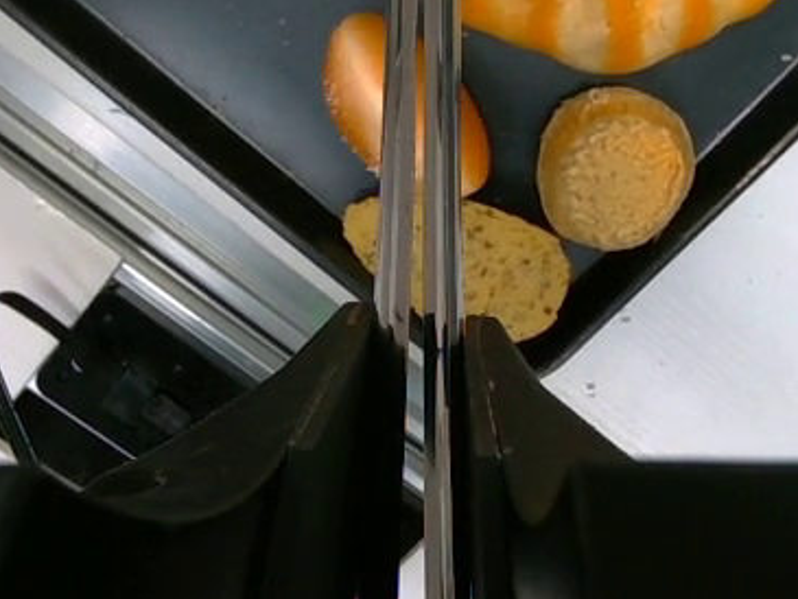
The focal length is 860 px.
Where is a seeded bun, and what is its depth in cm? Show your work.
Pixel: (615, 169)
Endpoints: (616, 88), (616, 250)
Apparent span = 250 - 88 = 162 px
True span: about 6.5 cm
Distance = focal length * true span / apparent span = 860 * 6.5 / 162 = 34.5 cm
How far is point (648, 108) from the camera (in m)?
0.338
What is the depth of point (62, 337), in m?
0.396
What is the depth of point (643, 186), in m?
0.341
